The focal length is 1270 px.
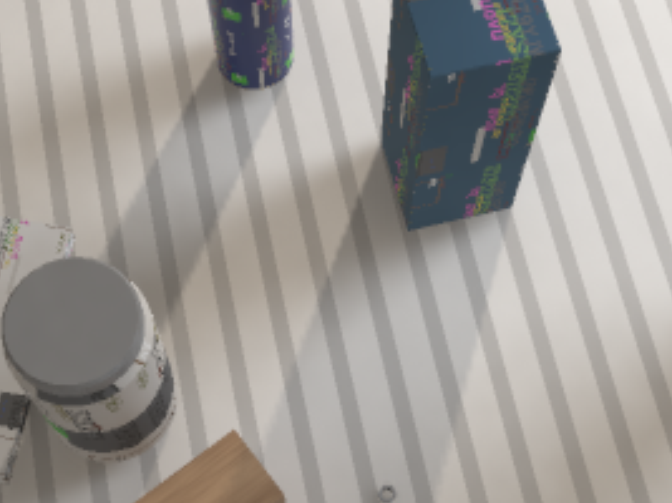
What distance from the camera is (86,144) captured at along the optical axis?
851mm

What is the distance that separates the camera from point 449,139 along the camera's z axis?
720 mm

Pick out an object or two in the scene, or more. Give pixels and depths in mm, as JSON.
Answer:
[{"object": "box", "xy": [464, 84], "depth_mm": 665}, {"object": "jar", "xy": [89, 358], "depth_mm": 640}]

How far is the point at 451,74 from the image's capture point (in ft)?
2.138

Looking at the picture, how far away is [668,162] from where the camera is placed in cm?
84.9
